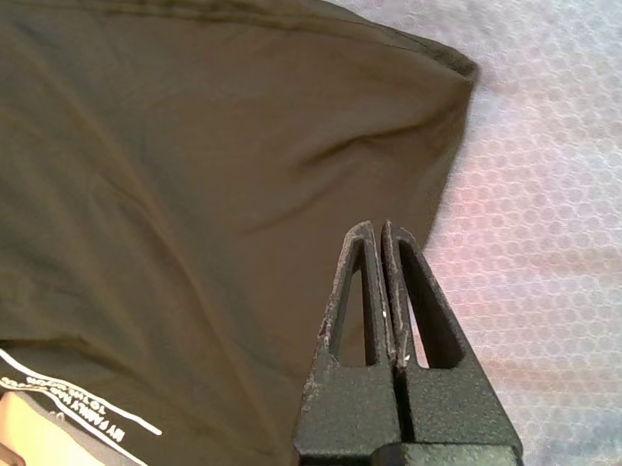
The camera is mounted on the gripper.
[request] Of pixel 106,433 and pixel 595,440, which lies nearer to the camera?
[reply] pixel 595,440
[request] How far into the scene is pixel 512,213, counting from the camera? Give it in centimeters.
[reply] 20.5
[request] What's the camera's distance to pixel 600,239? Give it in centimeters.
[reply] 18.9
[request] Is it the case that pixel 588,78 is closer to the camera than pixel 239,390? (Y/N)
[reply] Y
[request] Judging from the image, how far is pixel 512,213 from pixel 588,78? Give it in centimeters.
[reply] 7.3
